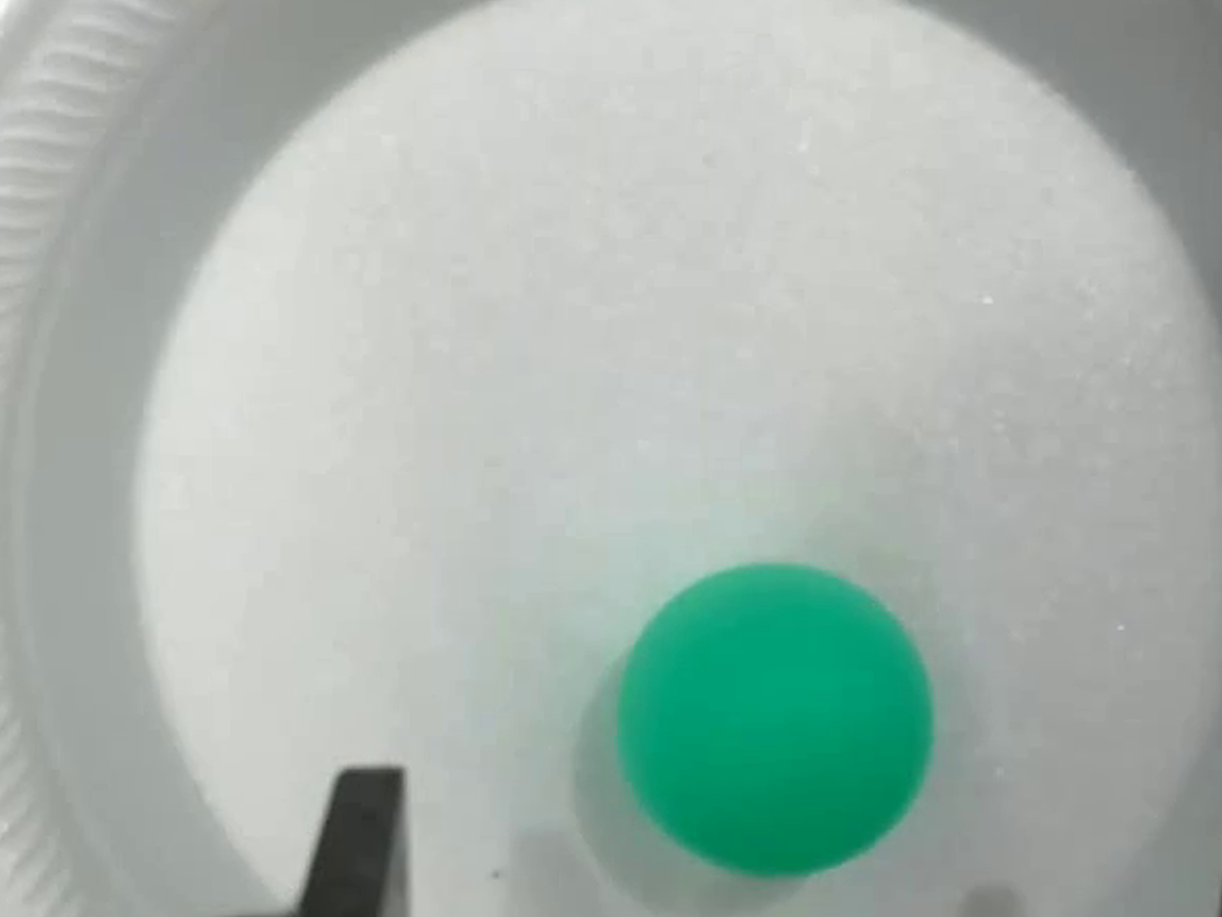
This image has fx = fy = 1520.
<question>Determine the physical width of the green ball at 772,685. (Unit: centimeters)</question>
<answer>3.7 cm</answer>
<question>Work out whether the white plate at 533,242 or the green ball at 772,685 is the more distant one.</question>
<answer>the white plate</answer>
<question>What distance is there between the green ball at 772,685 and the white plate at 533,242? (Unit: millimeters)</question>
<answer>72 mm</answer>
